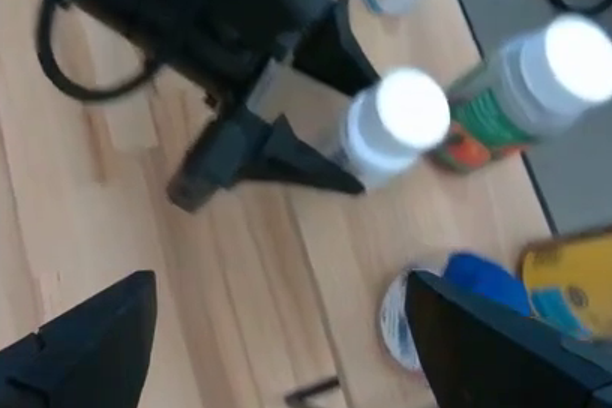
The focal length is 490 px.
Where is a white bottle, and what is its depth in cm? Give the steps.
Location: (392, 128)
Endpoints: (341, 165), (439, 87)
Size in pixels = √((439 - 341)² + (165 - 87)²) = 125 px
Physical size ≈ 6.5 cm
Depth = focal length × physical size / size in pixels = 490 × 6.5 / 125 = 25.5 cm
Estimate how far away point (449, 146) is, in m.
0.327
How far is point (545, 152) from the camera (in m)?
1.647
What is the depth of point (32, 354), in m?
0.067
